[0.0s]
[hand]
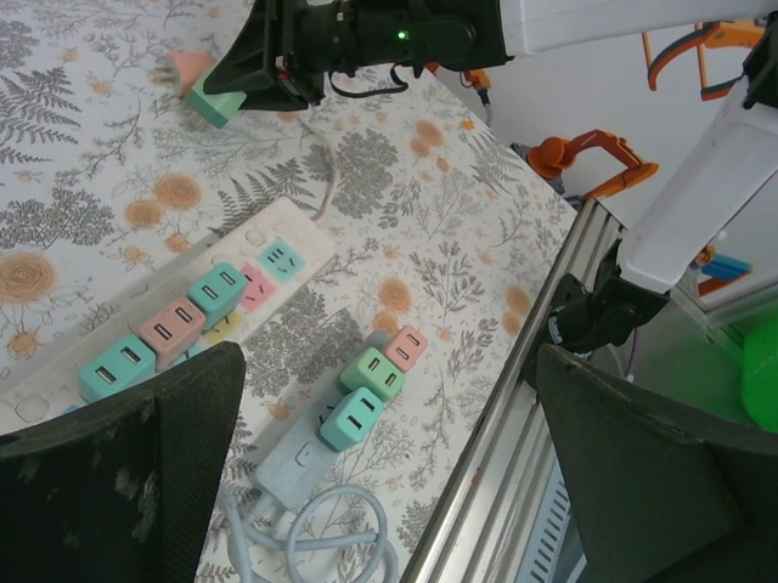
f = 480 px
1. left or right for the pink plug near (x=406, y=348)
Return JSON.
{"result": "right"}
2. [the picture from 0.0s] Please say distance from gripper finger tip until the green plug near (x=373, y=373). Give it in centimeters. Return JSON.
{"result_cm": 22.5}
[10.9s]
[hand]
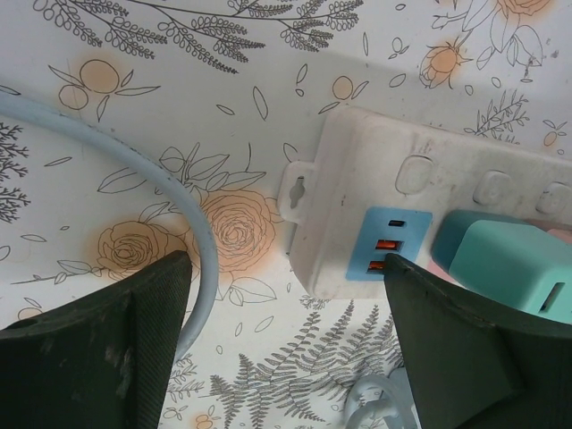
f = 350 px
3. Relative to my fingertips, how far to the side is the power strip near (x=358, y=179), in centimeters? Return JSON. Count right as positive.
{"right_cm": 2.7}
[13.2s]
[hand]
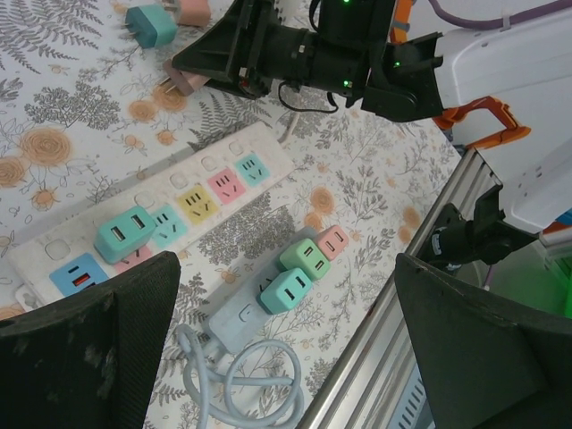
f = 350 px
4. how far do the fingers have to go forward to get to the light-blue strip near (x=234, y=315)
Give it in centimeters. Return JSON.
{"result_cm": 6.5}
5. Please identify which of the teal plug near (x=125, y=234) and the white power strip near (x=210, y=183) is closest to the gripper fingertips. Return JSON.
{"result": "teal plug"}
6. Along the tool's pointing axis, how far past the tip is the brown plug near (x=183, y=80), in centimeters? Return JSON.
{"result_cm": 30.8}
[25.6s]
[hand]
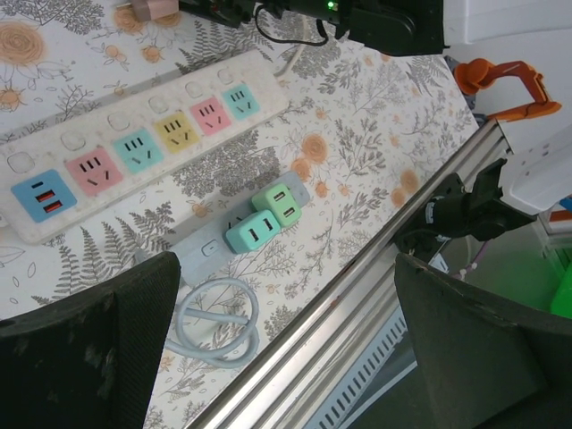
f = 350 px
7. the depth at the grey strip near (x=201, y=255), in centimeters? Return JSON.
{"result_cm": 33.8}
